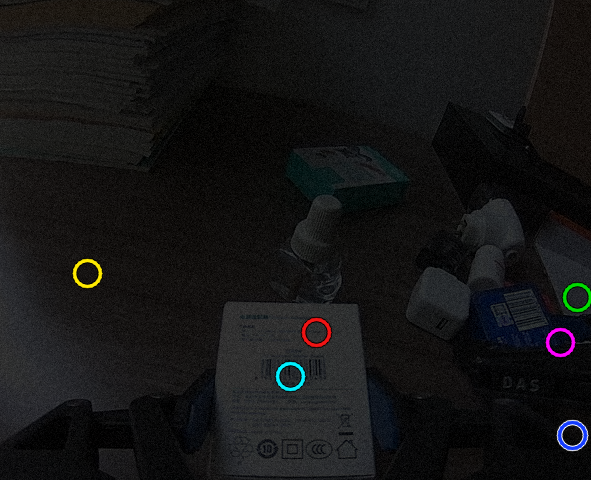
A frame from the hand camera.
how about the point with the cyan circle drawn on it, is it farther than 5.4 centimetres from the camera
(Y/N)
Y
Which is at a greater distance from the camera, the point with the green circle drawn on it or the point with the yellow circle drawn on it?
point with the green circle drawn on it
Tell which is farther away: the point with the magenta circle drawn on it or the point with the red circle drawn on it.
point with the magenta circle drawn on it
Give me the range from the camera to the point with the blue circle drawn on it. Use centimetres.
21
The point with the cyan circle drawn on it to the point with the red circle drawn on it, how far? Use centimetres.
2
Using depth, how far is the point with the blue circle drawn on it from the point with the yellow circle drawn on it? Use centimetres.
38
